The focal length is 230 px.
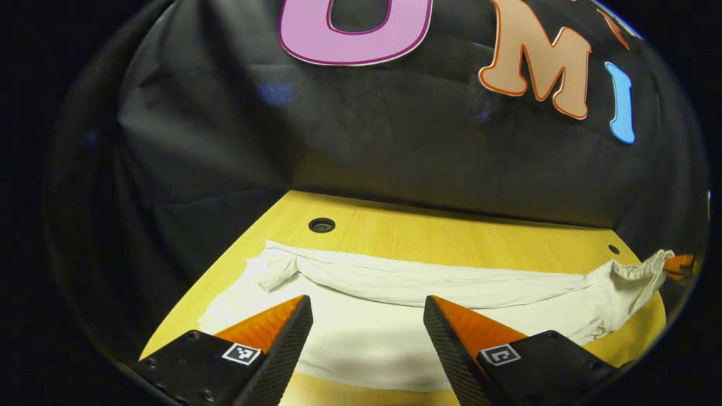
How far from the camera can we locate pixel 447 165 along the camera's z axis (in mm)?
405

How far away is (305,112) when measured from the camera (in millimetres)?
388

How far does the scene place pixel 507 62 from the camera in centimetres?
25.6

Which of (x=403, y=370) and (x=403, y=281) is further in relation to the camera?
(x=403, y=281)

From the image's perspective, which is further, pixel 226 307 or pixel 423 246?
pixel 423 246

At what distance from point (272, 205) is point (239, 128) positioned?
210 millimetres

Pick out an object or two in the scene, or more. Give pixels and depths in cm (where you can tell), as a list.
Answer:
- gathered waist (635, 273)
- yellow wooden table (458, 230): 42.3 cm

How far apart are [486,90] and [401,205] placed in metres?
0.324

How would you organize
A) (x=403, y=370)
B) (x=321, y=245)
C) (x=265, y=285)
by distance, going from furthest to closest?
(x=321, y=245) > (x=265, y=285) > (x=403, y=370)

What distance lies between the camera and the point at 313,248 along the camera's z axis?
1.218ft

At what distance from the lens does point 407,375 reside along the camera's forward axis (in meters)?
0.178

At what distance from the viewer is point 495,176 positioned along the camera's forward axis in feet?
1.300

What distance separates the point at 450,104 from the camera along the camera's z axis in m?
0.334

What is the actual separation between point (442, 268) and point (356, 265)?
0.430 ft

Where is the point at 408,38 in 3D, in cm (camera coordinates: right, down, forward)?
(7.0, -30.0, 26.7)

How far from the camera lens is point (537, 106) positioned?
290 mm

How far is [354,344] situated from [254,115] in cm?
48.1

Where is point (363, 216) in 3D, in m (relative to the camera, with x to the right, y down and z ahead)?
(0.005, 0.031, 0.463)
